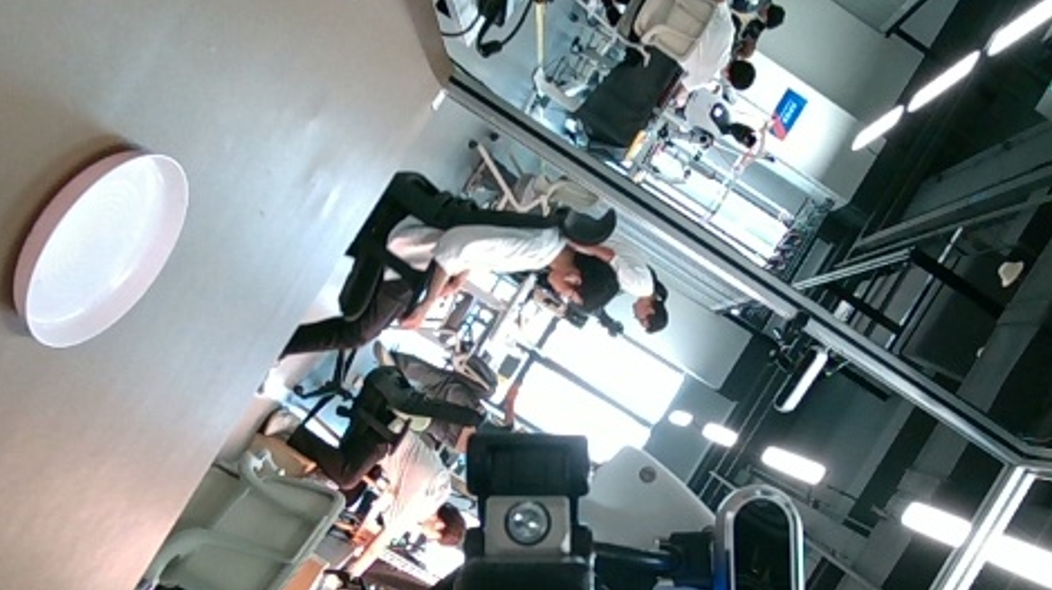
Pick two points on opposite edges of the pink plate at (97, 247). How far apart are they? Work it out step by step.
Real size ≈ 18.3 cm
Edges: (23, 322), (178, 166)
Size in pixels = √((178 - 23)² + (322 - 166)²) = 220 px
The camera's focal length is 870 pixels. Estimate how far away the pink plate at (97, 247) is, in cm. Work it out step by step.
Distance from the camera = focal length × real size / size in pixels = 870 × 18.3 / 220 = 72.4 cm
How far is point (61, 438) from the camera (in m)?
0.870
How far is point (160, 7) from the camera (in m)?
0.633
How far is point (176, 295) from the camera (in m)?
0.934
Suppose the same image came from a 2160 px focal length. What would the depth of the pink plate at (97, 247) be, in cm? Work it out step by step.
Distance from the camera = focal length × real size / size in pixels = 2160 × 18.3 / 220 = 179.7 cm
